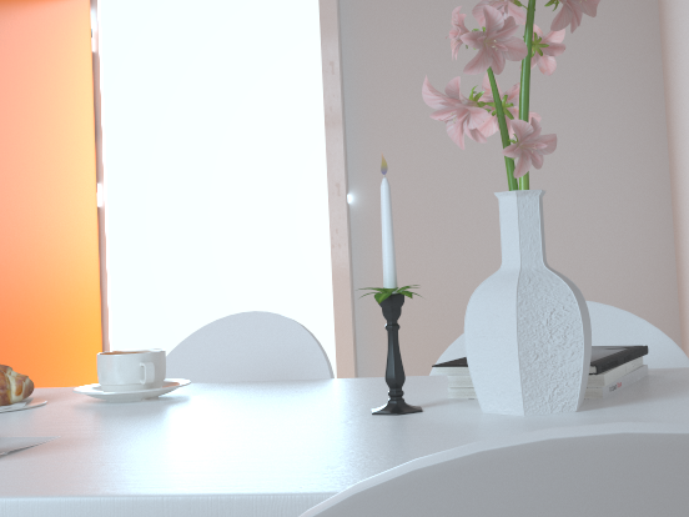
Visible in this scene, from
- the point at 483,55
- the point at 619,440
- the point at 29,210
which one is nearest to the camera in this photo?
the point at 619,440

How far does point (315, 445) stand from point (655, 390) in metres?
0.49

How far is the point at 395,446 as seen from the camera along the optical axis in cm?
102

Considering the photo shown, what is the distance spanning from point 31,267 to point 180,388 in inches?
85.7

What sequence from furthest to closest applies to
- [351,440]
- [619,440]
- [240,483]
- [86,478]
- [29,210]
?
[29,210] → [351,440] → [86,478] → [240,483] → [619,440]

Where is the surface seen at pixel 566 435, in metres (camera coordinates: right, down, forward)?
(0.09, 0.07, 0.44)

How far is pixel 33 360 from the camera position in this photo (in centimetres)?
365

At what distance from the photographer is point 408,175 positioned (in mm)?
3910

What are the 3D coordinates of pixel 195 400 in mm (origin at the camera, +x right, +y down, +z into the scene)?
(-198, 187, 1485)

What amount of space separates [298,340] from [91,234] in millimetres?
2394

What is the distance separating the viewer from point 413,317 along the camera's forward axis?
3.91 meters

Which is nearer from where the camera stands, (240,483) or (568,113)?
(240,483)

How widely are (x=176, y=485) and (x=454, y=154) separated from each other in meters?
3.08

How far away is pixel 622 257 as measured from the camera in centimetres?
376

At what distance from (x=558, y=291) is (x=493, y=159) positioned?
2711 millimetres

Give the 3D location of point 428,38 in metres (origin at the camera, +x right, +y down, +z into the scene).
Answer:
(0.30, -0.78, 3.89)

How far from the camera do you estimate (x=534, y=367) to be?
117 cm

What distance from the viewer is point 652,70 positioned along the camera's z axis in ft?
12.3

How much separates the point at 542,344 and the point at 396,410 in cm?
19

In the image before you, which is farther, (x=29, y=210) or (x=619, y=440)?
(x=29, y=210)

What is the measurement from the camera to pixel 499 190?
385 cm

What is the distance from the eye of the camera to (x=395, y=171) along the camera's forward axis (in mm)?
3920

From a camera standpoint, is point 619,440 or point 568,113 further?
point 568,113
